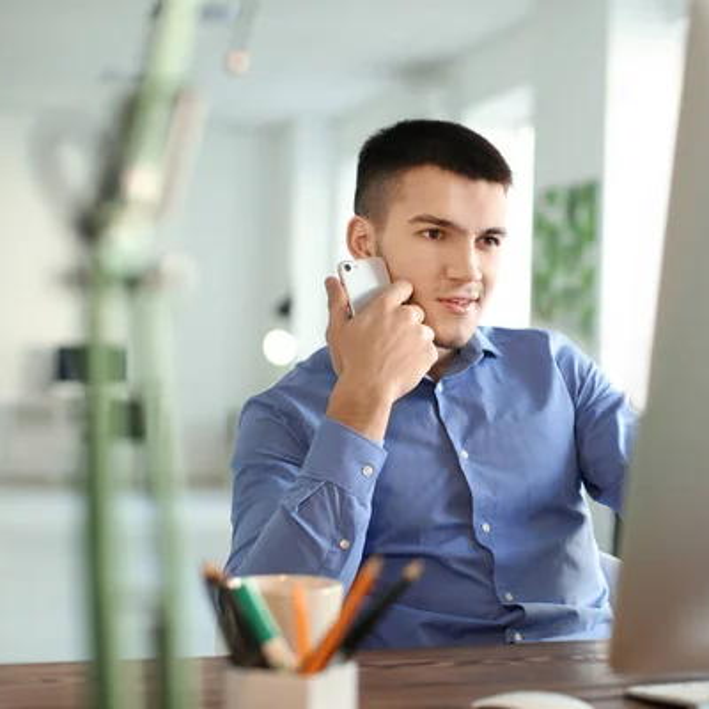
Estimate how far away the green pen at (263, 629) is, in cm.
79.0
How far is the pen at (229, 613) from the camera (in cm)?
79.8
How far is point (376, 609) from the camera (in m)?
0.793
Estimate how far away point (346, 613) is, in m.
0.789
